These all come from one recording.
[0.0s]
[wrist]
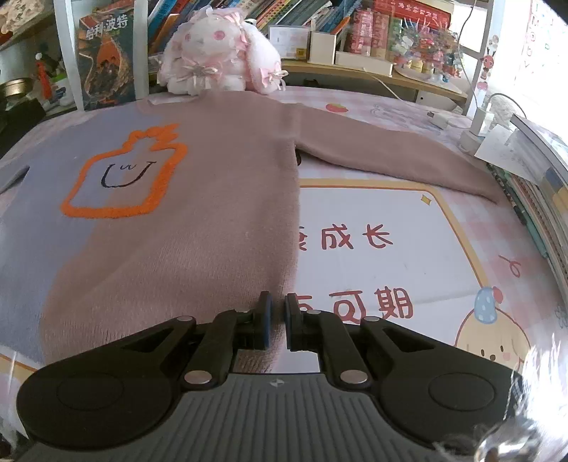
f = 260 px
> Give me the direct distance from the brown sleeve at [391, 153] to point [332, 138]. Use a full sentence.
Point [332, 138] lies at a distance from the brown sleeve at [391, 153] of about 0.074 m.
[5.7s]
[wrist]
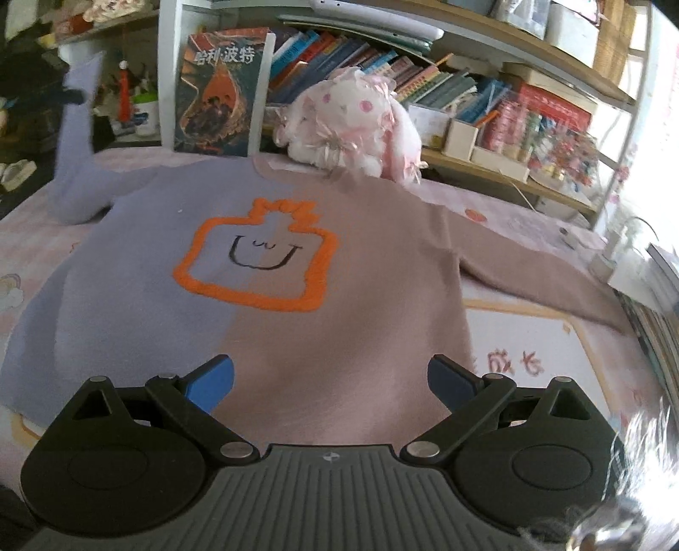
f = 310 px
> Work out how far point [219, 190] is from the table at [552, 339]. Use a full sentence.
As the crow flies, point [219, 190] to the table at [552, 339] is 0.417 m.
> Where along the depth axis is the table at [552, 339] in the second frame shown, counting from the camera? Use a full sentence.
The table at [552, 339] in the second frame shown appears at a camera distance of 0.256 m.
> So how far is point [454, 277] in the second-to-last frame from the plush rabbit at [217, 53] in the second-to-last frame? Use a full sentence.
distance from point [454, 277] in the second-to-last frame to the plush rabbit at [217, 53] in the second-to-last frame is roughly 0.446 m
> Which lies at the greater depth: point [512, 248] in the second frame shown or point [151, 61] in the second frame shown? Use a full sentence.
Comparing point [512, 248] in the second frame shown with point [151, 61] in the second frame shown, the object at greater depth is point [151, 61] in the second frame shown.
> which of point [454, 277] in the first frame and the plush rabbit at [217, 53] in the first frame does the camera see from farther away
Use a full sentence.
Out of point [454, 277] in the first frame and the plush rabbit at [217, 53] in the first frame, the one further from the camera is the plush rabbit at [217, 53] in the first frame.
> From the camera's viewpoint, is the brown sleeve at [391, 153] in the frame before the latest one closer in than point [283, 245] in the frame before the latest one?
nope
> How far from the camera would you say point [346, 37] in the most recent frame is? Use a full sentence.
From where the picture was taken, point [346, 37] in the most recent frame is about 0.454 m away.
